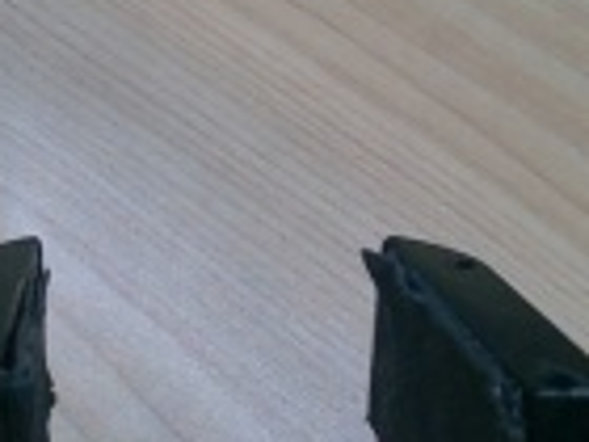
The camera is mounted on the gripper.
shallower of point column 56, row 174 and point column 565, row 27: Point column 56, row 174.
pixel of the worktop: column 506, row 14
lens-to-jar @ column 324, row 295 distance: Can't see any jar.
